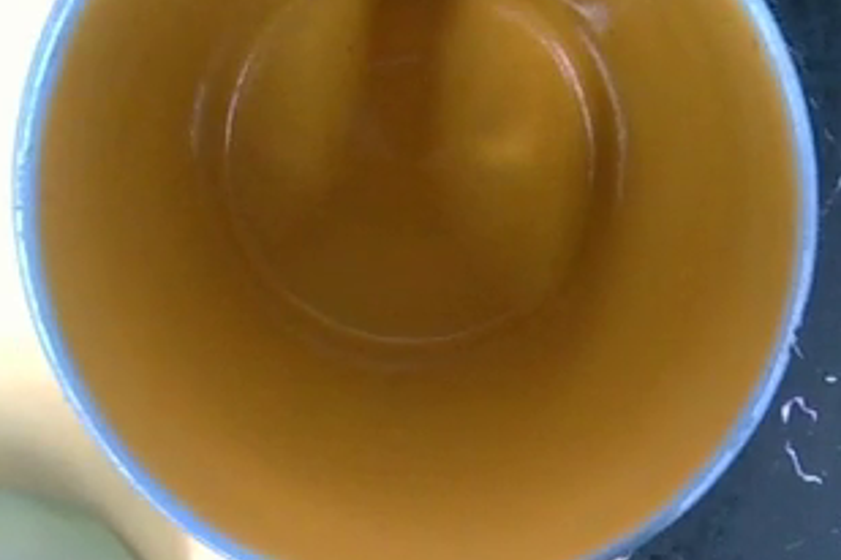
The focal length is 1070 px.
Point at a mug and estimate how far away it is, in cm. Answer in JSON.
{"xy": [417, 178], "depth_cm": 21.3}
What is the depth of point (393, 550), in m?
0.13
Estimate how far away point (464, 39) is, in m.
0.20
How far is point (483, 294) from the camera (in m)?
0.22
